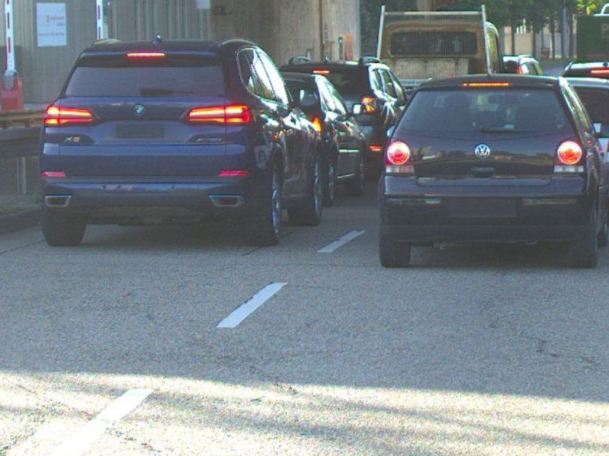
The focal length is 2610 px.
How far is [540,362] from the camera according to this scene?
1317 cm

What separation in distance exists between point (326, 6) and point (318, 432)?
37119mm

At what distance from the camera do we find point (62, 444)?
33.8 ft

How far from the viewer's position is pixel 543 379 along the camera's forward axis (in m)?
12.5

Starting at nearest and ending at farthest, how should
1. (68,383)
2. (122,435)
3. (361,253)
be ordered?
(122,435) < (68,383) < (361,253)

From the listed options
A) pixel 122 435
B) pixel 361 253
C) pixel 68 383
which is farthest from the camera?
pixel 361 253

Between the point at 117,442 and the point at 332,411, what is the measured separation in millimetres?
1393

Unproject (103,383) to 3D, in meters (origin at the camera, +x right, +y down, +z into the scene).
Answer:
(-0.94, 0.72, 12.27)

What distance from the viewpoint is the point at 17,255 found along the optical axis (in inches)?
800

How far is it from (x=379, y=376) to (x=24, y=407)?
2.04m

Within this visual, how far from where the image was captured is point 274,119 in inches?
840

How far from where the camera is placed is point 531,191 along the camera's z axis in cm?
1889

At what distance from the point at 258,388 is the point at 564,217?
7123 millimetres

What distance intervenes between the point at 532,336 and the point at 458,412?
10.4ft

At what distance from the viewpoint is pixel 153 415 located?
1116 centimetres

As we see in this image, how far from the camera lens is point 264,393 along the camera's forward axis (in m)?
12.1

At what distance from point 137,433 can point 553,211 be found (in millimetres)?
8616

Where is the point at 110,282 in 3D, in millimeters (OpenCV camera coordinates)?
(-1330, 368, 17900)

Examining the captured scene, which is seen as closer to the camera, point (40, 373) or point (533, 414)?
point (533, 414)

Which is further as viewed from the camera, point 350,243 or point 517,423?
point 350,243

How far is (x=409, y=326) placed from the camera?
15.1 m

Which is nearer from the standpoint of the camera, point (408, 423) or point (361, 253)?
point (408, 423)

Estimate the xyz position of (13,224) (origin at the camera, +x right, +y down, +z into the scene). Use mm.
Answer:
(-2614, -28, 23432)
